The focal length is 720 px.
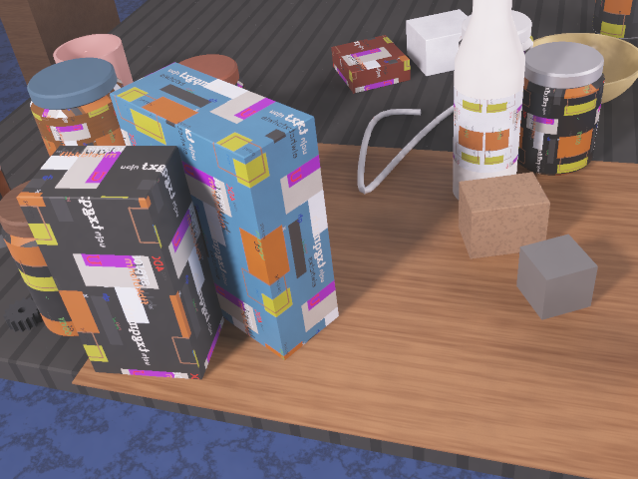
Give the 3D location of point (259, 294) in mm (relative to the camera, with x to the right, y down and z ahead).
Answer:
(-44, 41, 531)

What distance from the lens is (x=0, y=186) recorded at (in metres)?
0.693

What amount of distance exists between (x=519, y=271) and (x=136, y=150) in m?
0.316

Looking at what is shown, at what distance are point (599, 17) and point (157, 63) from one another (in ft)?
1.984

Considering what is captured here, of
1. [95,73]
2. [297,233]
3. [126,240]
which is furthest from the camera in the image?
[95,73]

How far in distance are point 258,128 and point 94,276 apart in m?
0.156

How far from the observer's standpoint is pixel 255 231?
0.483m

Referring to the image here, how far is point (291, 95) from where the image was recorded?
0.909 m

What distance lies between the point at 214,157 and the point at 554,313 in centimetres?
29.3

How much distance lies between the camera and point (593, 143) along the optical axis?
0.703 metres

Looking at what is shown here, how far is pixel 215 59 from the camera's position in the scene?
0.708 meters

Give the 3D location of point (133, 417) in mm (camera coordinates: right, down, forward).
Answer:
(-341, 326, 1316)

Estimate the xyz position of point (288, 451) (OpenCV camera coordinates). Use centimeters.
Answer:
(-5.2, 36.1, 122.4)

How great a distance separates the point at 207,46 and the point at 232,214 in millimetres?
631

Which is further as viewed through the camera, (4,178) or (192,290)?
(4,178)

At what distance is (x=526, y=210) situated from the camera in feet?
1.970

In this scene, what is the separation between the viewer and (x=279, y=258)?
0.507 meters

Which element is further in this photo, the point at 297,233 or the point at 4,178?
the point at 4,178

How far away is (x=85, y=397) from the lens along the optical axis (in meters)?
1.365

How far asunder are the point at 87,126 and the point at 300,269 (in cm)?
27.1

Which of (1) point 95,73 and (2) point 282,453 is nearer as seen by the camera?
(1) point 95,73

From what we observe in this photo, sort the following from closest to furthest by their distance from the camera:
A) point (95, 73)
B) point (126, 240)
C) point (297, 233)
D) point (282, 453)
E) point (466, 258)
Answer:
point (126, 240) → point (297, 233) → point (466, 258) → point (95, 73) → point (282, 453)

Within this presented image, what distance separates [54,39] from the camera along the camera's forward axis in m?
1.627
